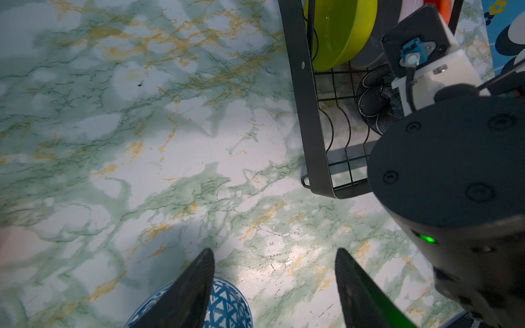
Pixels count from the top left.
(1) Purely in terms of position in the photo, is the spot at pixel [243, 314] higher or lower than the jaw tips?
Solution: lower
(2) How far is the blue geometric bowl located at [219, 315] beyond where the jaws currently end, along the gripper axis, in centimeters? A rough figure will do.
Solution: 4
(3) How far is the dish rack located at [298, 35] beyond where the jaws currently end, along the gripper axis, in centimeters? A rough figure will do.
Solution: 20
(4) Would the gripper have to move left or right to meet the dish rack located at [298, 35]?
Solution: right
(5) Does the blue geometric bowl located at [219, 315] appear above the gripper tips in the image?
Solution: no
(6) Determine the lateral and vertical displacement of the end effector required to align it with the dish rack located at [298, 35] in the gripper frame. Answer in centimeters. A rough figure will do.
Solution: right by 3, up by 11
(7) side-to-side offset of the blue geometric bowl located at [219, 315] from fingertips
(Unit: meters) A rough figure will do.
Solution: left by 0.05
